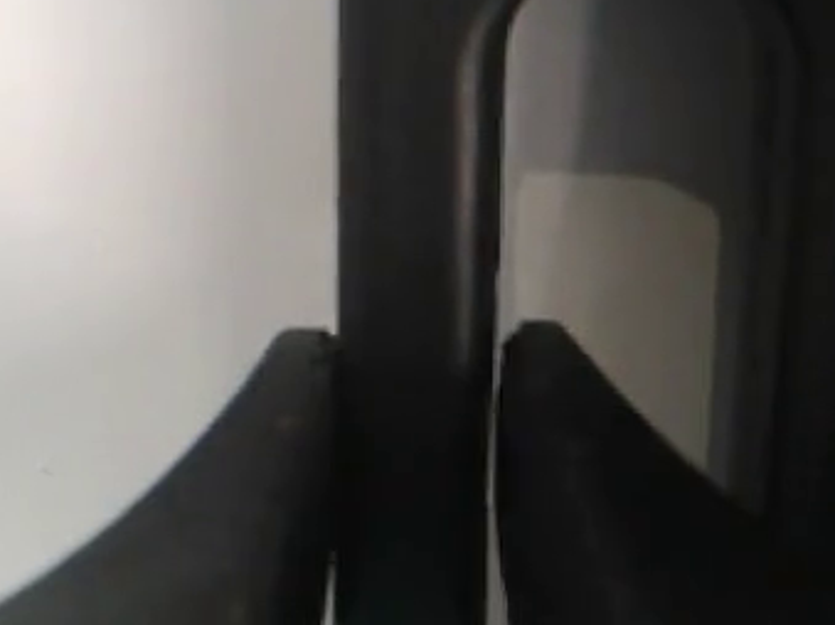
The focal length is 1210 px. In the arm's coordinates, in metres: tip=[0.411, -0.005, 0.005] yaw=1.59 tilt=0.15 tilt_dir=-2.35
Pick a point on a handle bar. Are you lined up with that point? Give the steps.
Handle bar: at (415, 77)
Where the gripper would land: (426, 465)
Offset right in the picture ≈ 0.000 m
Offset up in the picture ≈ 0.041 m
Picture right, in the arm's axes = (cos(yaw), sin(yaw)) = (cos(1.59), sin(1.59)) = (-0.019, 1.000)
Picture up, in the arm's axes = (-sin(yaw), cos(yaw)) = (-1.000, -0.019)
Move = offset right × picture right + offset up × picture up = 0.000 × (-0.019, 1.000) + 0.041 × (-1.000, -0.019) = (-0.041, -0.001) m
Target = tip + move = (0.411, -0.005) + (-0.041, -0.001) = (0.370, -0.006) m
Length of the move = √((-0.041)² + (-0.001)²) = 0.041 m
Lined up (within 0.02 m)? 0.041 ≥ 0.02, so no
